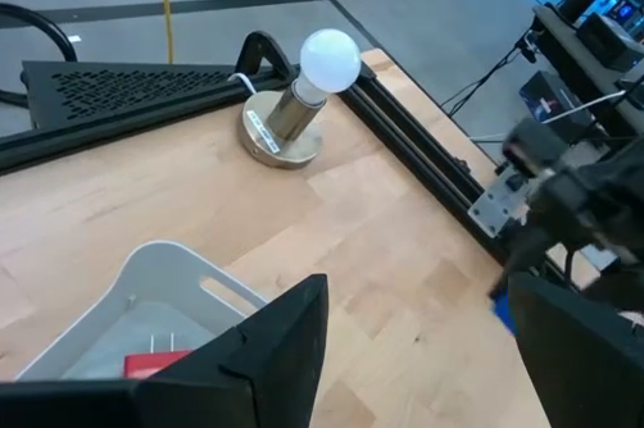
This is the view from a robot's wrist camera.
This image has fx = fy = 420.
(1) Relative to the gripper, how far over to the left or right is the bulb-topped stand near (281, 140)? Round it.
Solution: left by 12 cm
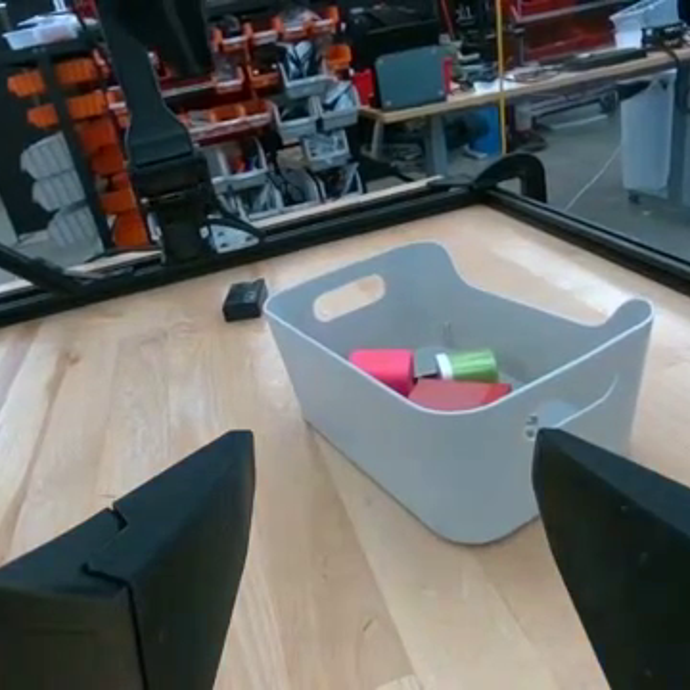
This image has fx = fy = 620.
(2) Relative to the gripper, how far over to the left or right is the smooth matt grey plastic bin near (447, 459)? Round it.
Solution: right by 4 cm
